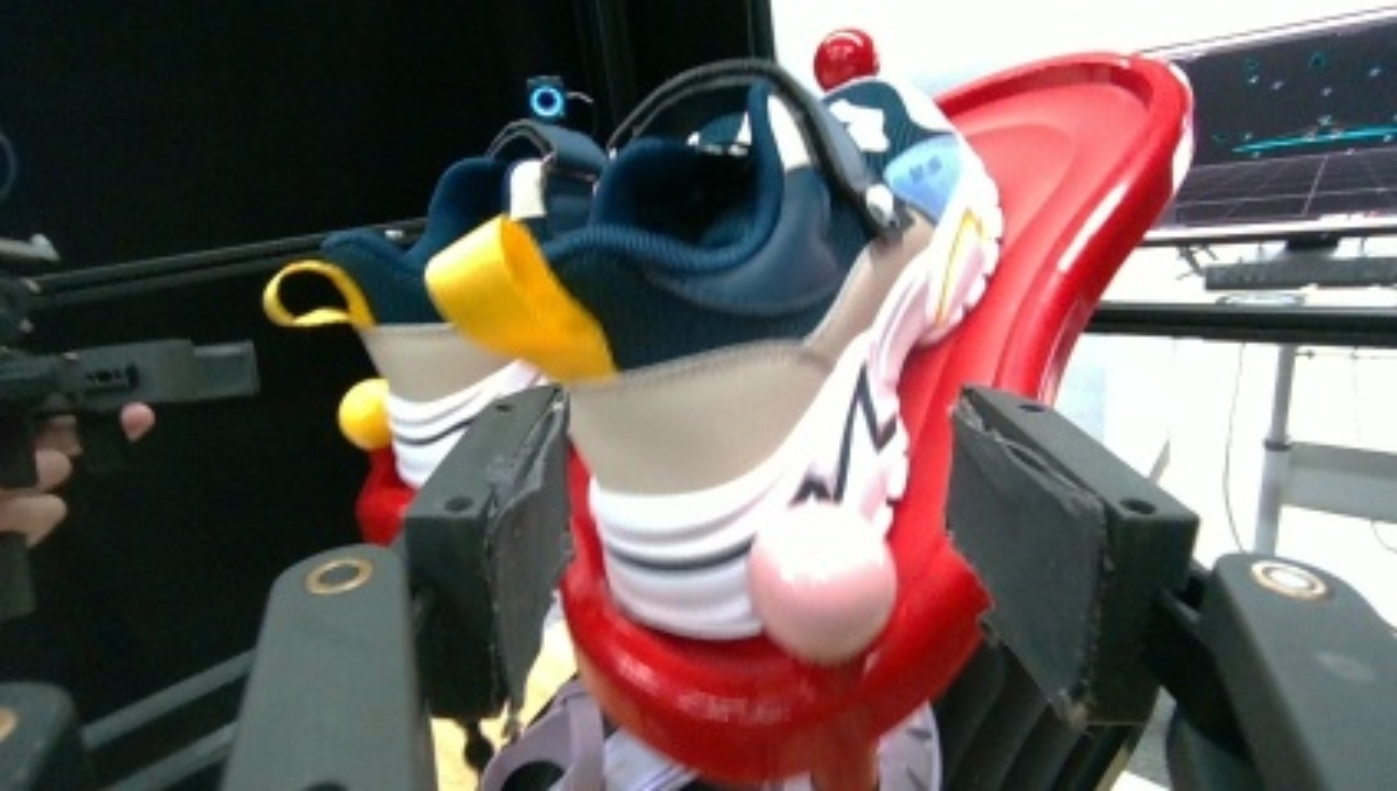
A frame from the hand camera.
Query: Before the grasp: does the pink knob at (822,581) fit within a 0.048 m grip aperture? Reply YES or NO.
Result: YES
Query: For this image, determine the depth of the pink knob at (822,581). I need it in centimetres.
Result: About 13.8 cm from the camera.
